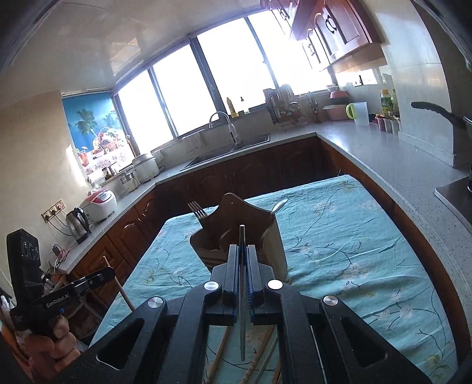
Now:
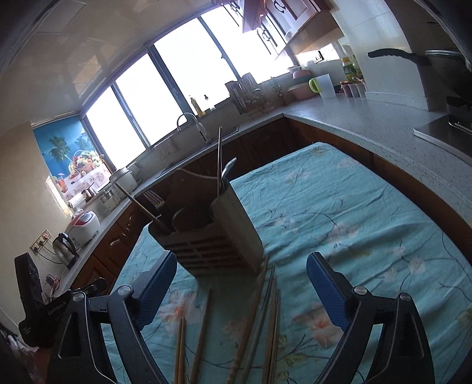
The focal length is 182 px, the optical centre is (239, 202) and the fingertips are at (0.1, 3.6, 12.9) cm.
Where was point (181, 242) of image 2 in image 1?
[221, 258]
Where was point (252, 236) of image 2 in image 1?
[282, 261]
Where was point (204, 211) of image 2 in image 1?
[252, 239]
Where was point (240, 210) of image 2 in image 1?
[278, 239]
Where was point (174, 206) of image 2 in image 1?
[217, 223]
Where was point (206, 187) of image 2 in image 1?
[254, 215]
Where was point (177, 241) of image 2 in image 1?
[217, 257]
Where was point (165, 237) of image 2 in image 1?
[205, 251]
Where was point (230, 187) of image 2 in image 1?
[276, 219]
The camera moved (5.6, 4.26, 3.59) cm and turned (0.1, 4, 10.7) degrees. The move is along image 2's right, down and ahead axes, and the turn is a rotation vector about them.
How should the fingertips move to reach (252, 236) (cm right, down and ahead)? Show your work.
In image 1: (282, 261)
Lens distortion: too large to triangulate
Depth by eye ≈ 27.9 cm
Right of the camera = (x - centre x) * depth / focal length = (252 - 239) * 27.9 / 182 = 2.0 cm
Down from the camera = (y - centre y) * depth / focal length = (236 - 202) * 27.9 / 182 = 5.2 cm
Offset = (right, down, depth) - fingertips = (2.0, 5.2, 27.9) - (0.1, 3.6, 12.9) = (1.9, 1.6, 15.0) cm
Would closing now pinch that exact spot? no
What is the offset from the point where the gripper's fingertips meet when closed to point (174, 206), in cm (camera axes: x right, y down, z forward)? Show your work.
In image 1: (217, 223)
Lens distortion: too large to triangulate
Depth by eye ≈ 30.5 cm
Right of the camera ≈ -11.5 cm
Down from the camera ≈ 0.6 cm
Offset = (right, down, depth) - fingertips = (-11.5, 0.6, 30.5) - (0.1, 3.6, 12.9) = (-11.6, -3.0, 17.6) cm
Would closing now pinch that exact spot? no
